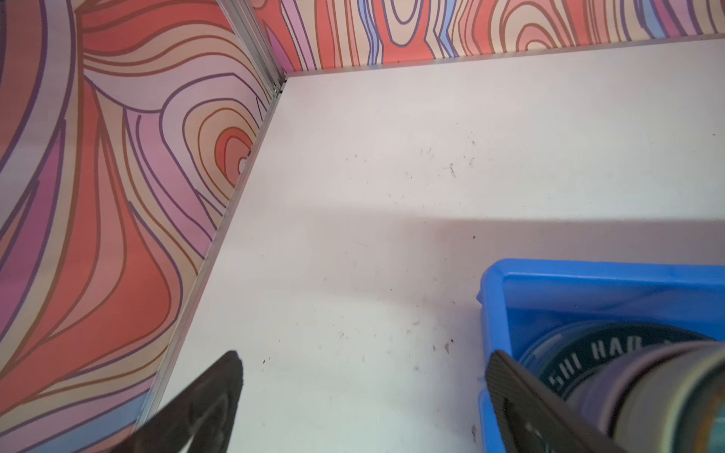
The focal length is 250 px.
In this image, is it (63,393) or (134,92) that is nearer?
(63,393)

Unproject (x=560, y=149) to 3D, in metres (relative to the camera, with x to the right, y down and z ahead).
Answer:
(0.244, -0.085, 0.316)

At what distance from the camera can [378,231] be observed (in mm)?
316

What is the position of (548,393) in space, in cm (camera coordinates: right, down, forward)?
(5.2, 4.5, 7.1)

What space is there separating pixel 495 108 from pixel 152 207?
0.48m

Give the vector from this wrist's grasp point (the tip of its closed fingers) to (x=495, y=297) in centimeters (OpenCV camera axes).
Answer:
(8.9, -0.4, 7.6)

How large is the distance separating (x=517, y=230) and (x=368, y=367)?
0.21 meters

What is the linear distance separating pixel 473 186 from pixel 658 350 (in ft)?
0.69

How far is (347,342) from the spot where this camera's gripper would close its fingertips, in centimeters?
18.8

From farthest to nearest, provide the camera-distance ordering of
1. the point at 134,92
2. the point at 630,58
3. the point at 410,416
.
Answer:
the point at 630,58, the point at 134,92, the point at 410,416

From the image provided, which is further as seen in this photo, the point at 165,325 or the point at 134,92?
the point at 165,325

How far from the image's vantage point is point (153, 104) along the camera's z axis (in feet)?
1.06

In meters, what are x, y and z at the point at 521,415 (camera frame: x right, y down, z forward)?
(0.047, 0.054, 0.076)

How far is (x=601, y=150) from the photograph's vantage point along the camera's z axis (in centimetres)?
30.4

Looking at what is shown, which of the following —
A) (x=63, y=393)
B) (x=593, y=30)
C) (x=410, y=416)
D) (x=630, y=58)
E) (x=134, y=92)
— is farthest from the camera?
(x=593, y=30)

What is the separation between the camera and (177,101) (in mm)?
354

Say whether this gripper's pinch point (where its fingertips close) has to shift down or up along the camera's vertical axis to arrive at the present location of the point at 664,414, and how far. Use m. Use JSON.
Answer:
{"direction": "down", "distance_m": 0.023}

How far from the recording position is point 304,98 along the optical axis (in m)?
0.46

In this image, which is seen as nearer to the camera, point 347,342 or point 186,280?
point 347,342

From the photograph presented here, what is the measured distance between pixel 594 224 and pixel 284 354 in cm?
35.8

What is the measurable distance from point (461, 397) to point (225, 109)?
50.7cm

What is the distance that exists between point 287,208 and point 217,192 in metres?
0.16

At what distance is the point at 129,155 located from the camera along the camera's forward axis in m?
0.30

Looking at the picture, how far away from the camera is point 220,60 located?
41.8 cm

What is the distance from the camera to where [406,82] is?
0.42m

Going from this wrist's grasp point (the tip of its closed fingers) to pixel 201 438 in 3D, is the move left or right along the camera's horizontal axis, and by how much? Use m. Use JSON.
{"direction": "left", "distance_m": 0.049}

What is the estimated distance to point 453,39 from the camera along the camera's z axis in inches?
16.94
